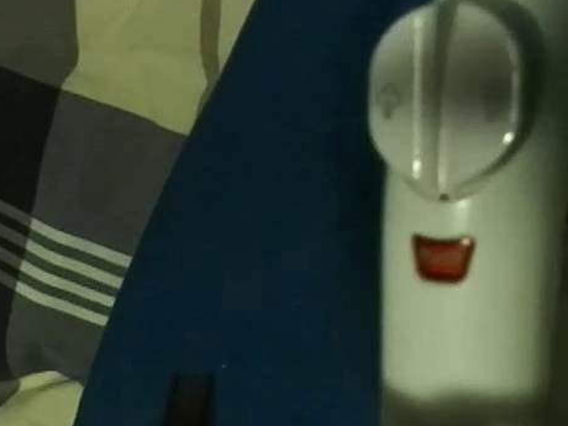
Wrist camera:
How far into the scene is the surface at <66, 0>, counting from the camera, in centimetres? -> 38.4cm or so.
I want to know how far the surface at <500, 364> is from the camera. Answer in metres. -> 0.152m, roughly.
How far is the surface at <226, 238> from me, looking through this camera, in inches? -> Estimated at 12.8in.
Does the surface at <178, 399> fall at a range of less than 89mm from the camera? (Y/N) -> N
